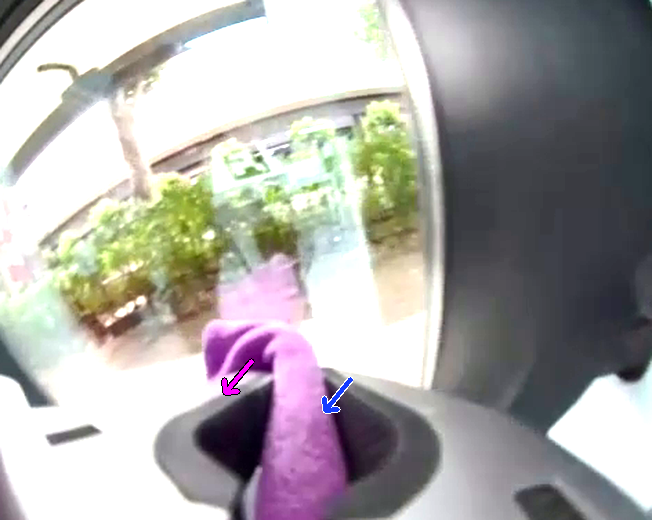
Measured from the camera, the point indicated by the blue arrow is 6.6 cm away.
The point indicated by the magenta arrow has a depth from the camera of 5.4 cm.
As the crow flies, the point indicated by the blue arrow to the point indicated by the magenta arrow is 3.6 cm.
